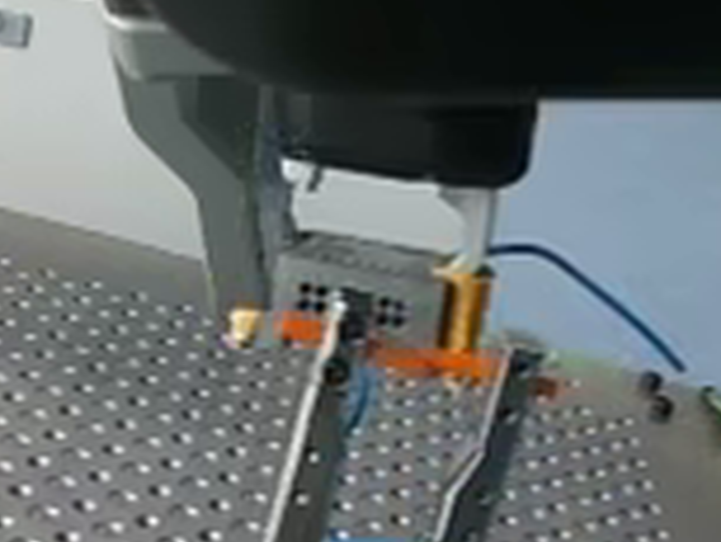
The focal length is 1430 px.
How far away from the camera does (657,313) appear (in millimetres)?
760

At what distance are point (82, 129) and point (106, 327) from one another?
580mm

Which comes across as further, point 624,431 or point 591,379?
point 591,379

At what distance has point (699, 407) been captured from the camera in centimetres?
67.2

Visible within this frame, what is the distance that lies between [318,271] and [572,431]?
42.1 centimetres

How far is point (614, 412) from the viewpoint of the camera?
0.64 metres

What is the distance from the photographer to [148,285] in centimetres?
64.2

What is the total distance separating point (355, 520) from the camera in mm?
488

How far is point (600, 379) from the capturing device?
0.67 meters

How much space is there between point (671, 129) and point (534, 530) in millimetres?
512

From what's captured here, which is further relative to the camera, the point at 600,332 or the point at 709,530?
the point at 600,332

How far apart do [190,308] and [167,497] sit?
0.17 metres

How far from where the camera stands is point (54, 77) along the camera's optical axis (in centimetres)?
112.9

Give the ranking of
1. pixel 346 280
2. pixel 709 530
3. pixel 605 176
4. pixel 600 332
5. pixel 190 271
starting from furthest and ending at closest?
pixel 605 176 > pixel 600 332 > pixel 190 271 > pixel 709 530 > pixel 346 280

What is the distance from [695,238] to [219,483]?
429mm

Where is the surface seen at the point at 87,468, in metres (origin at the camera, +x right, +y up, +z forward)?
(-0.089, -0.064, 0.476)

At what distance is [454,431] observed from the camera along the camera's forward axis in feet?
1.90

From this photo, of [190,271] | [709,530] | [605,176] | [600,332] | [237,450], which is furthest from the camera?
[605,176]

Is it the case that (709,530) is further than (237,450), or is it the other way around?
(709,530)

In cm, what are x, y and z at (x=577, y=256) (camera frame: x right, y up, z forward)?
(12.4, 0.8, 81.1)

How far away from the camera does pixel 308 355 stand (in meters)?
0.61

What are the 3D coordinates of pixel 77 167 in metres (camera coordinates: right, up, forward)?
(-0.225, 0.083, 1.150)

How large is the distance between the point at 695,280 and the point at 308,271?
61.9cm
